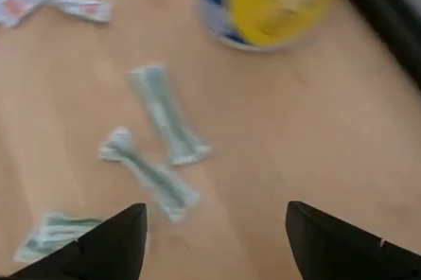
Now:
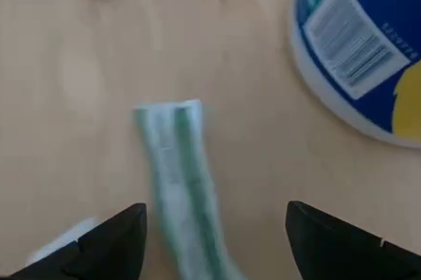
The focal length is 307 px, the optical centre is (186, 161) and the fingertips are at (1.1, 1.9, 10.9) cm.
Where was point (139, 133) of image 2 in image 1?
[131, 87]
